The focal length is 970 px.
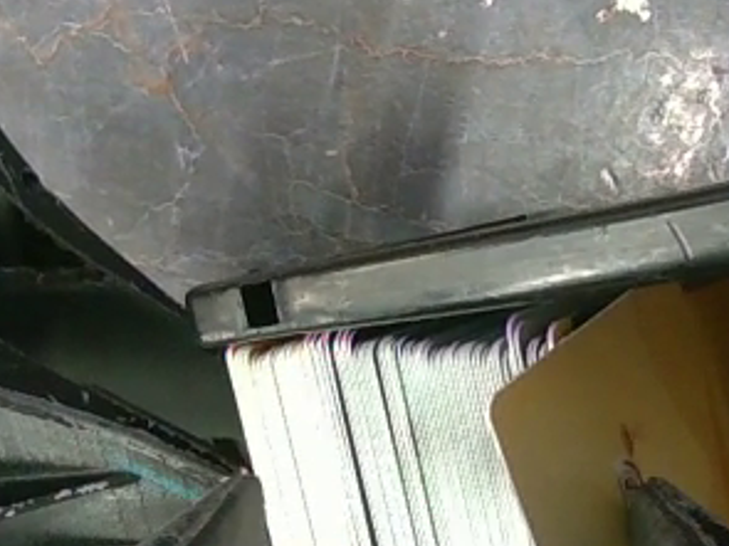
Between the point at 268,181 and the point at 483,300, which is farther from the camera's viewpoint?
the point at 268,181

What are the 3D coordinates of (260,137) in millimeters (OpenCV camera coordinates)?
(-26, -34, 252)

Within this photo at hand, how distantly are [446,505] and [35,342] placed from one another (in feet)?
0.365

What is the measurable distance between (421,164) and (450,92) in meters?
0.018

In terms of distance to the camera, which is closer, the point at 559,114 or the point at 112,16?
the point at 559,114

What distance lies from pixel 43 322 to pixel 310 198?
2.71 inches

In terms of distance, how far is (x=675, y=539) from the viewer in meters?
0.110

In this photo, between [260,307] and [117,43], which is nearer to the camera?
[260,307]

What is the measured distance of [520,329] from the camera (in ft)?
0.497

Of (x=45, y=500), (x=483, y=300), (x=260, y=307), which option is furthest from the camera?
(x=45, y=500)

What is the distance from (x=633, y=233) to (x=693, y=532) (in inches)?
1.45

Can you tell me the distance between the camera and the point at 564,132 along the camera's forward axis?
0.657 ft

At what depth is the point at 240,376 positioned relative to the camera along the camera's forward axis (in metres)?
0.190

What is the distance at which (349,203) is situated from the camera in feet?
0.781

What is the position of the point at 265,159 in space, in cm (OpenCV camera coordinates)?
(-2.4, -2.8, 25.3)

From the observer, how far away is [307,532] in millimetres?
185

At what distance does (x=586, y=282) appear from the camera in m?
0.121

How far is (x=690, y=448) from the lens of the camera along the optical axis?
16.1cm

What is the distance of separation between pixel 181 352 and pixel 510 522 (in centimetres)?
10.1

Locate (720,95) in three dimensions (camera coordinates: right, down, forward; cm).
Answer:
(6.6, -3.3, 18.0)

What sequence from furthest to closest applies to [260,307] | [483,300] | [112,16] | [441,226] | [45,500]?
[112,16]
[441,226]
[45,500]
[260,307]
[483,300]

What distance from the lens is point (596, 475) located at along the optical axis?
0.457 ft

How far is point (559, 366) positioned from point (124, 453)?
0.092 metres
